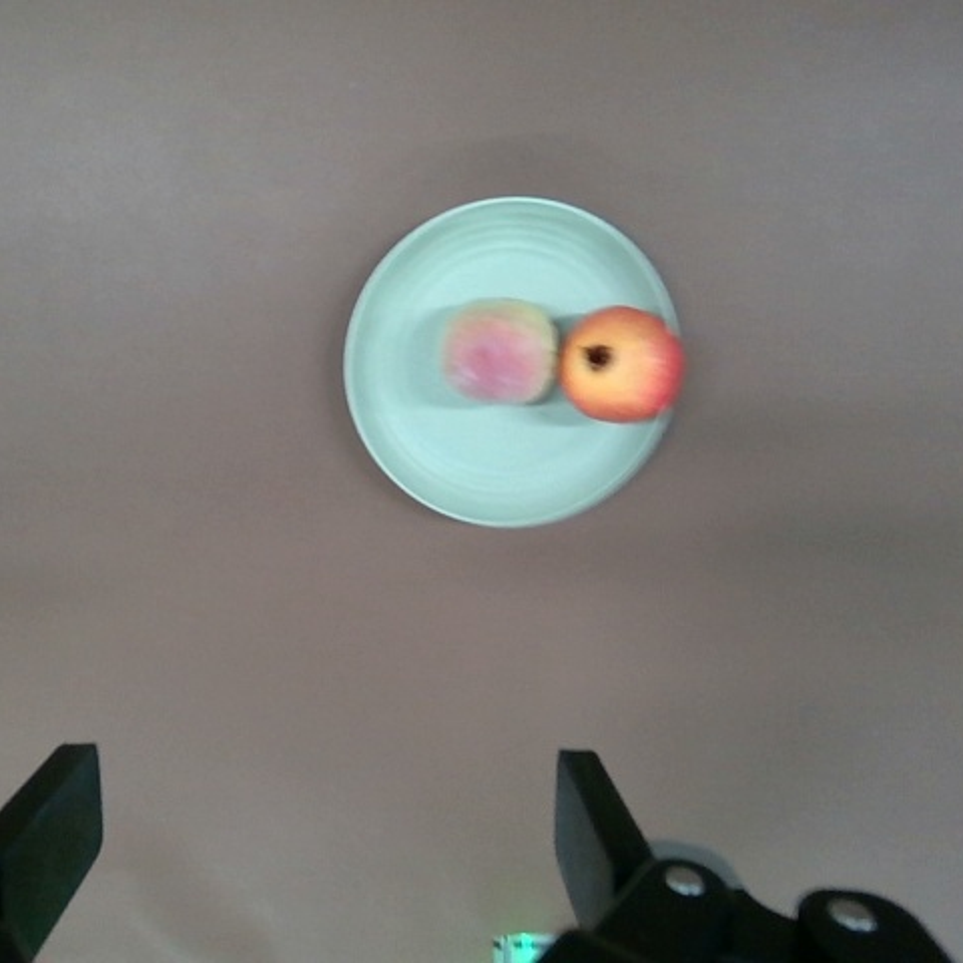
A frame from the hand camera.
Query: After going 20 centimetres forward, am I still short of the green plate at (504, 466)?
Result: Yes
Query: Check whether the green plate at (504, 466) lies right of the TCP.
Result: Yes
